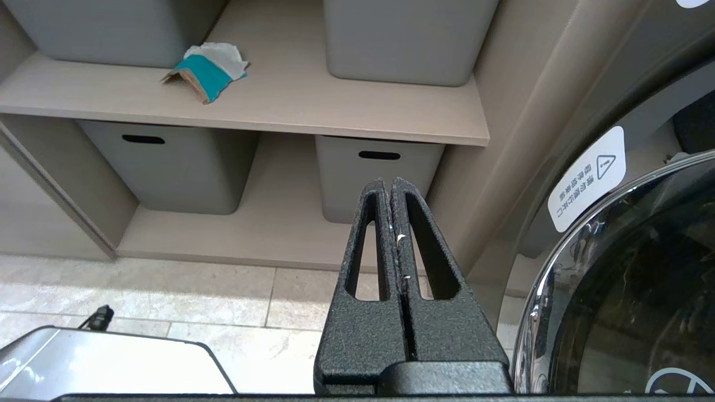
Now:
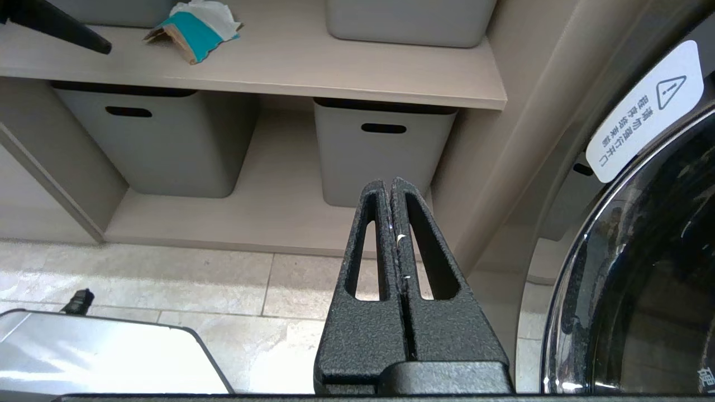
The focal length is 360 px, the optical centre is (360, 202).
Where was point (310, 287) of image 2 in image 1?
[310, 300]
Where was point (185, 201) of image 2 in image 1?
[193, 218]
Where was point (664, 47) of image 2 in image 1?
[605, 124]
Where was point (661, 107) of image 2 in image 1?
[599, 177]
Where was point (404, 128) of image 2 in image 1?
[398, 155]
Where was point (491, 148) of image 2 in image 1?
[477, 178]
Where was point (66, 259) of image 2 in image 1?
[80, 273]
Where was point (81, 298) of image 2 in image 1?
[102, 314]
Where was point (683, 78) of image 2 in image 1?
[614, 157]
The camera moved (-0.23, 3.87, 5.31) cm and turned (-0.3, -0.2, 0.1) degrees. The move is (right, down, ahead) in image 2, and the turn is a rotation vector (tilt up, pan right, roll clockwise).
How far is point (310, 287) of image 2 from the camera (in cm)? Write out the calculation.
Same point in image 1: (310, 300)
Lens distortion: small
Corrected for the turn = (310, 300) rotated by (0.3, 0.2, -0.1) degrees = (312, 298)
Shift in y = 298 - 287 = 11 px
Pixels from centre = 298 - 202 = 96 px
Depth = (focal length * move down - pixels from centre * move ahead) / shift = (360 * 3.87 - 96 * 5.31) / 11 = (1393.2 - 509.76) / 11 = 883.44 / 11 = 80.3 cm
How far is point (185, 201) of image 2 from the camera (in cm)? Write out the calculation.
Same point in image 1: (193, 218)
Lens distortion: small
Corrected for the turn = (193, 218) rotated by (0.3, 0.2, -0.1) degrees = (195, 216)
Shift in y = 216 - 201 = 15 px
Pixels from centre = 216 - 202 = 14 px
Depth = (focal length * move down - pixels from centre * move ahead) / shift = (360 * 3.87 - 14 * 5.31) / 15 = (1393.2 - 74.34) / 15 = 1318.86 / 15 = 87.9 cm
